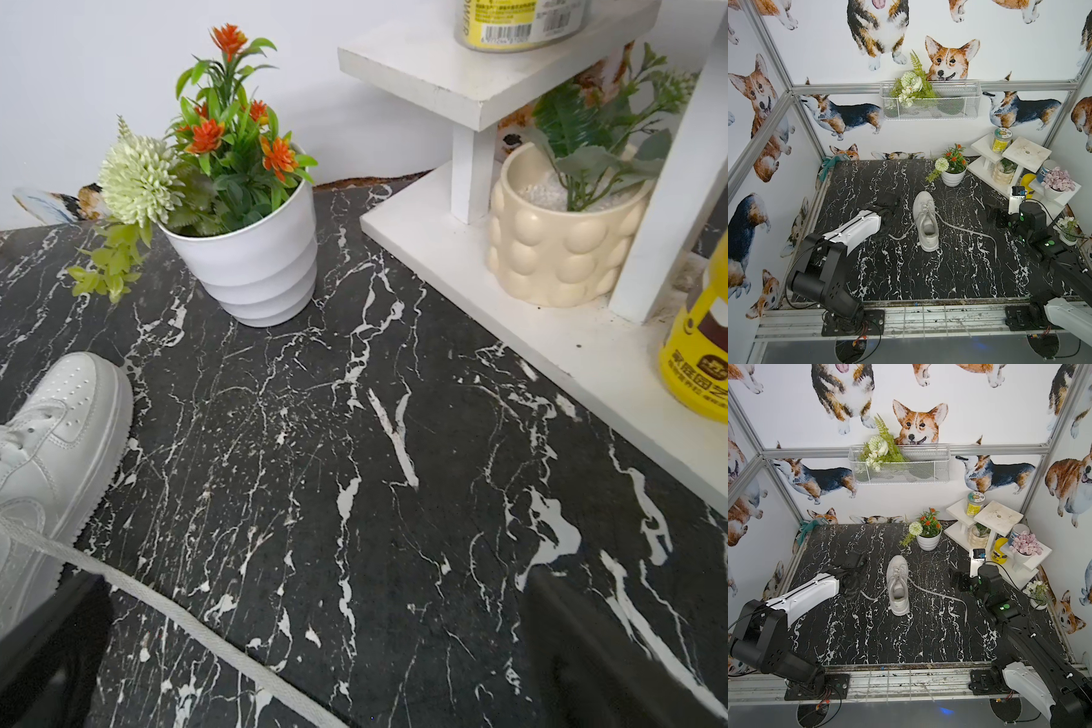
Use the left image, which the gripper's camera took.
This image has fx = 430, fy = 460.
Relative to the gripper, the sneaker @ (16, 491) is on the left.
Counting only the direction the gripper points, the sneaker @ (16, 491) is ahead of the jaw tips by 14.8 cm.
